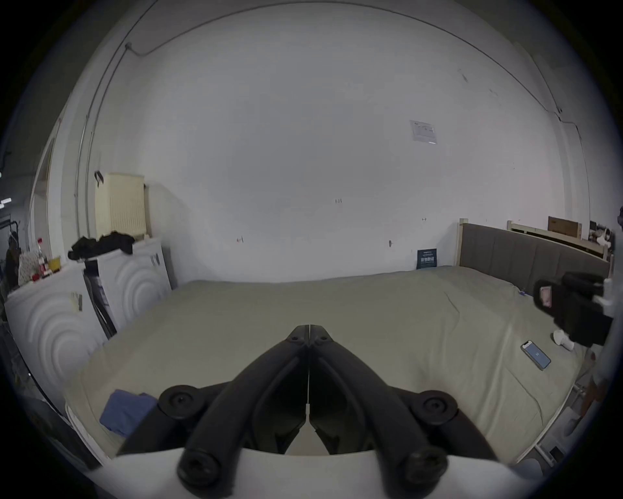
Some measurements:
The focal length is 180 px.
measured depth of the spot at (167,283) = 104.7 cm.
camera-nearest of the spot at (227,358) and the spot at (445,190) = The spot at (227,358).
closest to lens, the spot at (250,402) or the spot at (461,165) = The spot at (250,402).
the spot at (417,231) depth estimate = 113.3 cm.
the spot at (237,348) distance from lens = 51.5 cm.
real distance the spot at (167,283) to the spot at (237,348) = 96.0 cm.
